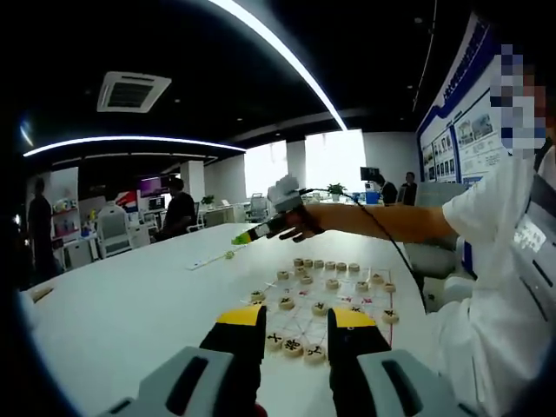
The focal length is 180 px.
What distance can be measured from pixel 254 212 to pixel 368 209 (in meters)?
4.196

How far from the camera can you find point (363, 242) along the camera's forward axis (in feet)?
2.099

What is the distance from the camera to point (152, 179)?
2448mm

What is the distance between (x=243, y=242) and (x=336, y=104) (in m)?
3.957

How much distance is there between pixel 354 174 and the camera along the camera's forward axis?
4.401 m

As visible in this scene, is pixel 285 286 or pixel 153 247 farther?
pixel 153 247

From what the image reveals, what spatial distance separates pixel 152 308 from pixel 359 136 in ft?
16.716

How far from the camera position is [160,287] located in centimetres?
36.6

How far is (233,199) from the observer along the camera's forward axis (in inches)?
242.50

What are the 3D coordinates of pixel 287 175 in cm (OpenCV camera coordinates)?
(-0.7, -11.0, 40.8)

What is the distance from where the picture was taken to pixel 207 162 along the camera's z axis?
630.5cm

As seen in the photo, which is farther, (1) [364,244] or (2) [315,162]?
(2) [315,162]

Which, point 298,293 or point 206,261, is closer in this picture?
point 298,293

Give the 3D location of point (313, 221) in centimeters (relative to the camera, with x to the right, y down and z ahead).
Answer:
(4.9, -0.6, 41.0)

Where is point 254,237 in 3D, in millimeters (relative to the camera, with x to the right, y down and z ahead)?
(-80, 29, 405)

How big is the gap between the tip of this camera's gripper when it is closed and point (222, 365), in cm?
7.8

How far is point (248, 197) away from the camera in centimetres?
593.6

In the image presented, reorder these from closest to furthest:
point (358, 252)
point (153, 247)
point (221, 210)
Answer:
point (358, 252)
point (153, 247)
point (221, 210)

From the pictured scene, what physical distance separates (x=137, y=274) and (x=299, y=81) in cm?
328.2

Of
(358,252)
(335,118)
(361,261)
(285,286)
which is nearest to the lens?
(285,286)

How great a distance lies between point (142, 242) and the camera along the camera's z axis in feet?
7.177

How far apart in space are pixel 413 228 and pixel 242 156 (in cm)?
623.2

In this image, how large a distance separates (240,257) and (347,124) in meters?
4.723

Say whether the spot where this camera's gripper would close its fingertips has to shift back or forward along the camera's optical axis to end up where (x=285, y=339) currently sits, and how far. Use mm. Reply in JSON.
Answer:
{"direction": "forward", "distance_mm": 87}

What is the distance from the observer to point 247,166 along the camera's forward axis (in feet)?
19.126

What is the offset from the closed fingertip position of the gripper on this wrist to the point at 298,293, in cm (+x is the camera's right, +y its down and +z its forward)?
(1.7, 8.6, 22.5)

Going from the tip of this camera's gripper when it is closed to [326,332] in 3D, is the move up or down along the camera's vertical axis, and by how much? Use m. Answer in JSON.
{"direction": "down", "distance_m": 0.103}
